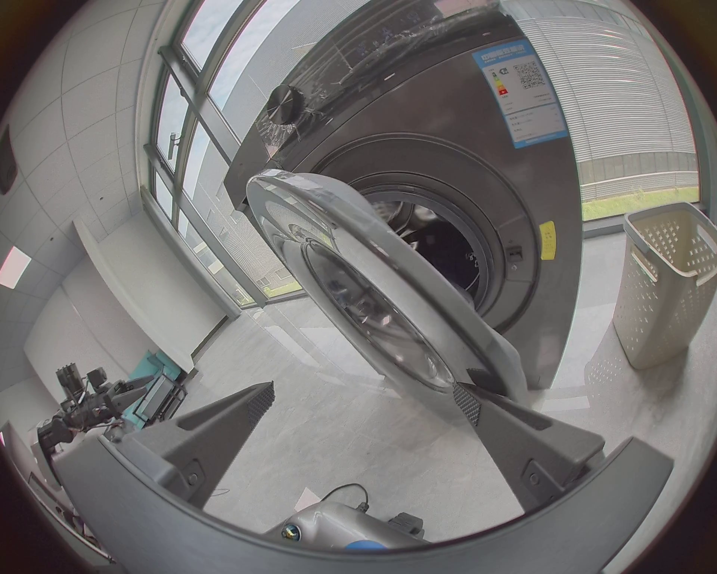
Prompt: Check whether the distance from the camera to the spot at column 232, row 293 exceeds 500 centimetres. Yes or no?
Response: No.

Prompt: Which is more close to camera, the spot at column 244, row 335 or the spot at column 351, row 404?
Response: spot at column 351, row 404

Prompt: distance from camera to the spot at column 505, row 250 (cm)? Leave out the unit.
Response: 22.6

Prompt: Please tell me the depth of the spot at column 497, row 315 as seen from the camera. Report lengths in cm. Leave out the unit.
Response: 29.8

Prompt: Can you tell if the spot at column 236, row 240 is more than 100 centimetres away from the camera? Yes or no?
Response: Yes.

Prompt: How far back from the lens is the spot at column 527, row 315 (cm)? Leave out the unit.
Response: 26.1

Prompt: From the spot at column 236, row 240, how far is the spot at column 497, row 315 (cm)? Leave out the unit.
Response: 242.4

